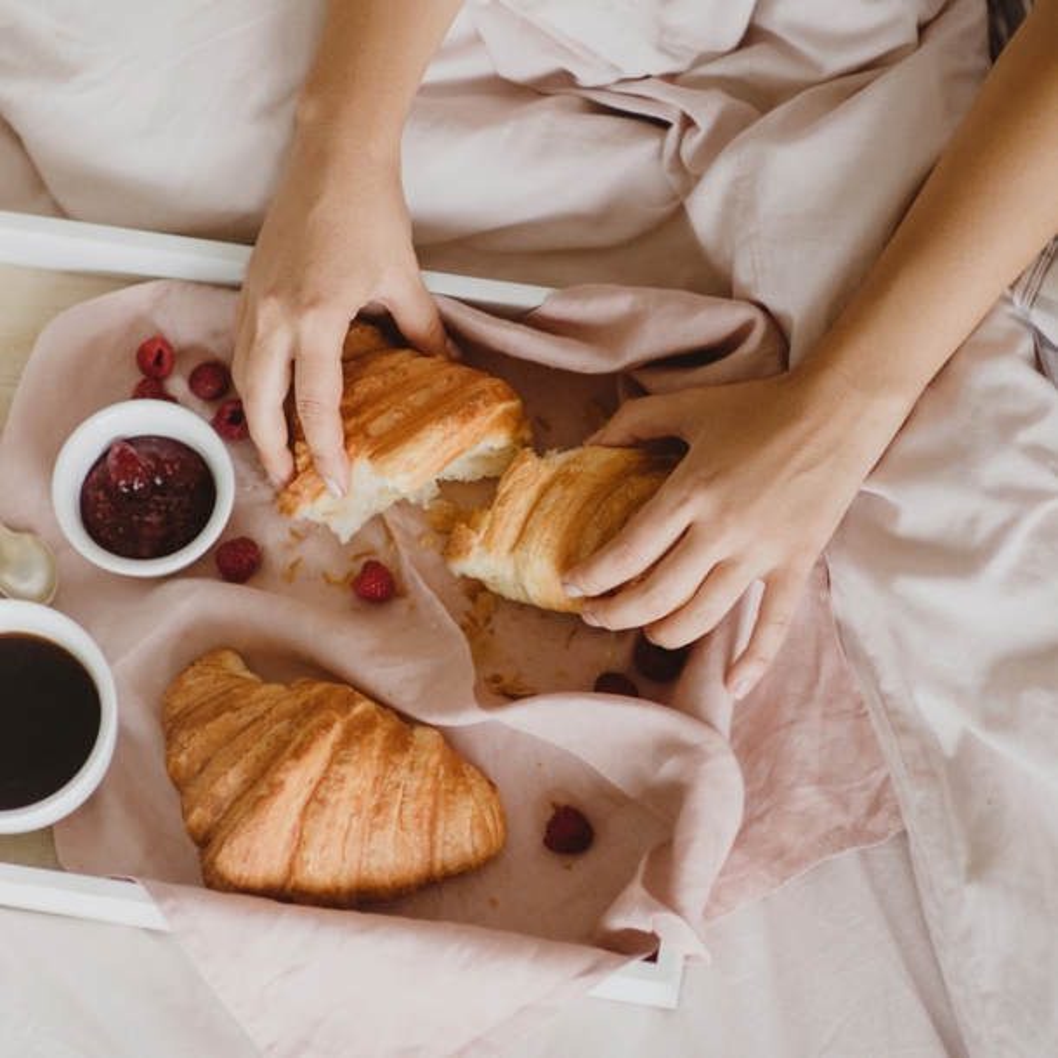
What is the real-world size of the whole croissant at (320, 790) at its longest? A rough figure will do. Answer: about 14cm
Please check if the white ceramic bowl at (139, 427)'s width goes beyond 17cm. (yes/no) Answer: no
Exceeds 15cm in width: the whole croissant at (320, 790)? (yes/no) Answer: no
